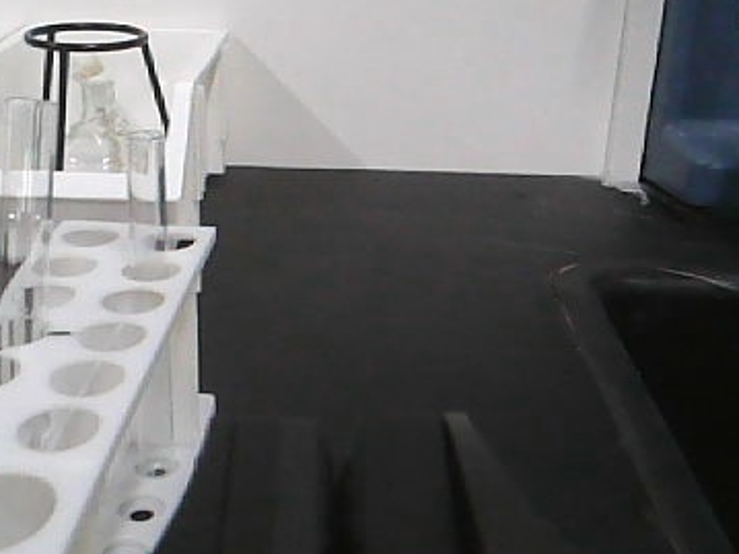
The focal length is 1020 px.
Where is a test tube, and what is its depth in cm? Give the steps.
Location: (29, 118)
Opposite edges: (18, 344), (33, 99)
Size in the image = √((33 − 18)² + (344 − 99)²) = 245 px
Actual size ≈ 8.4 cm
Distance from the camera = focal length × actual size ÷ size in the image = 1020 × 8.4 ÷ 245 = 35.0 cm
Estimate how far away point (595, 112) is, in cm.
82.9
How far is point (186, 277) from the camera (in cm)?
40.1
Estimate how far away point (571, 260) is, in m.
0.678
